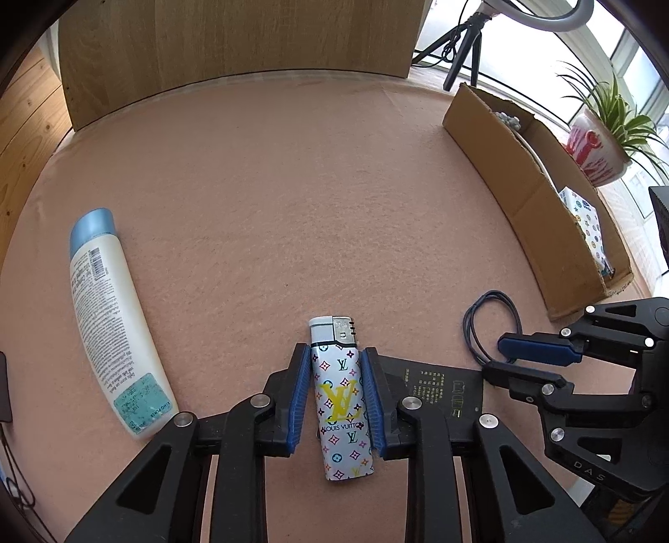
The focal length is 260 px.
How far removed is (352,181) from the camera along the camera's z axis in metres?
0.179

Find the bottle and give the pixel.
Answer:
(113, 322)

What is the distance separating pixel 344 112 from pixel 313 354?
9.24 inches

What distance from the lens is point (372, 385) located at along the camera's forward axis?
0.299ft

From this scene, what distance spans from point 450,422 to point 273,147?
0.701ft

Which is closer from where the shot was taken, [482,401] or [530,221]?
[482,401]

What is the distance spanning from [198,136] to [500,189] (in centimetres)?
28.4

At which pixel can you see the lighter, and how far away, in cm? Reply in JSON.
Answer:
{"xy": [340, 401], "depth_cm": 10.6}

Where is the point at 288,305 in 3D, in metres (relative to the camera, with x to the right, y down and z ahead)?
(-0.025, 0.011, 0.136)

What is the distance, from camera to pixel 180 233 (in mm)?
142

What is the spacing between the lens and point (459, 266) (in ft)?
0.540

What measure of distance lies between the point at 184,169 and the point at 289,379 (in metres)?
0.179

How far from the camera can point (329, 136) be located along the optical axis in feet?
0.653

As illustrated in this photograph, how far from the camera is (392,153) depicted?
0.664ft

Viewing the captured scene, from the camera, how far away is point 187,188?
15.7 cm

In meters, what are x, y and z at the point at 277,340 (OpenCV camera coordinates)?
(-0.030, 0.029, 0.127)

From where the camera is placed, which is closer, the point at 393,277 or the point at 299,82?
the point at 393,277

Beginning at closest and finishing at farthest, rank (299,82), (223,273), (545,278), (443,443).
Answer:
(443,443) < (223,273) < (545,278) < (299,82)

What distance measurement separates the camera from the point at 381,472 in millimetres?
107

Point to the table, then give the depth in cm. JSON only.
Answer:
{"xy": [292, 201], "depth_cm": 16.4}
